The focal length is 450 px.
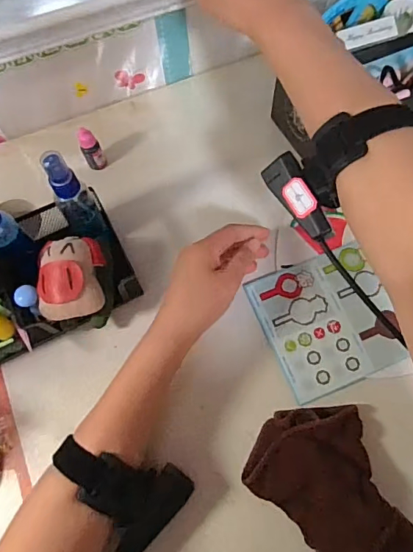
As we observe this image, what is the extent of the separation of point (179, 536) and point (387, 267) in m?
0.28

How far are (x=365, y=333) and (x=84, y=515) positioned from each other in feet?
0.91

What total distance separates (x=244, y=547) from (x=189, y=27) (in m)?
0.52

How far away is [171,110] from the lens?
53.6cm

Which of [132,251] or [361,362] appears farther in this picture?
[132,251]

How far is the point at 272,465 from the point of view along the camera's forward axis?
379 mm

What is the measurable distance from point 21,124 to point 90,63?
10.7 centimetres

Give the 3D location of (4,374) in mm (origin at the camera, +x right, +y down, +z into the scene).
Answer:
(-185, 90, 433)

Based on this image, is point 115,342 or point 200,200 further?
point 200,200

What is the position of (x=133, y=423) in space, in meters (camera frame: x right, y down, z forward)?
(-0.055, 0.111, 0.352)

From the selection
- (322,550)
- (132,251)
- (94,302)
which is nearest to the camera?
(322,550)

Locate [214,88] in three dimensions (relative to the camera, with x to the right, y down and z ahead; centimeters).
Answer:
(1.0, -22.3, 53.7)

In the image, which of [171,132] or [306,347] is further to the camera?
[171,132]

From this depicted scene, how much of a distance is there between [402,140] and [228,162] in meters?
0.26

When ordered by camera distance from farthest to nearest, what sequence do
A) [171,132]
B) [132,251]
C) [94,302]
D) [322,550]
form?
[171,132], [132,251], [94,302], [322,550]

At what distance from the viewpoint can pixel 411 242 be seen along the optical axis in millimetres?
262

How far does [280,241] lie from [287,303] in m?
0.07

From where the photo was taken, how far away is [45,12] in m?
0.39

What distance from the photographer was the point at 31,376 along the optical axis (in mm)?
428

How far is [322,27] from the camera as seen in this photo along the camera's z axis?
0.32m

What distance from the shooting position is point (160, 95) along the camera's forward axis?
0.54 metres

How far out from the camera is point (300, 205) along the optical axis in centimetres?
33.1

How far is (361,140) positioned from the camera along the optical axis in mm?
286
